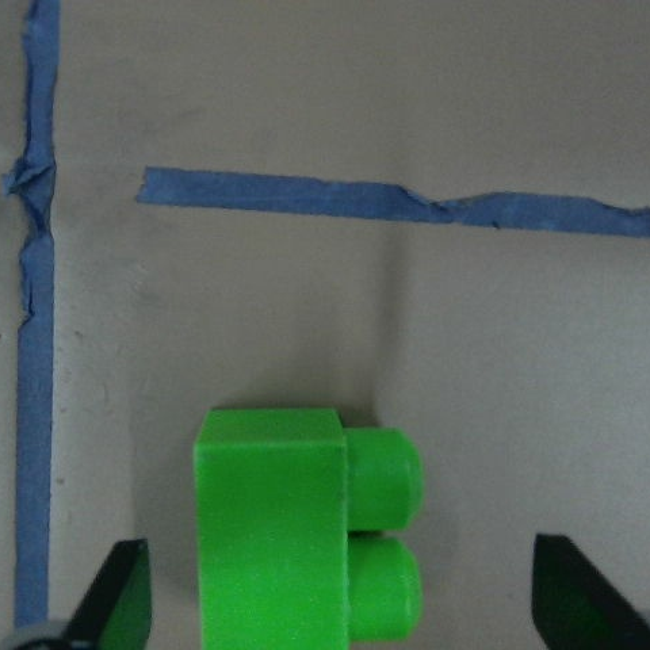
To reach the brick at (276,534), the hand has to go left.
From where the picture was taken, the brick at (276,534) is about sixteen centimetres away.
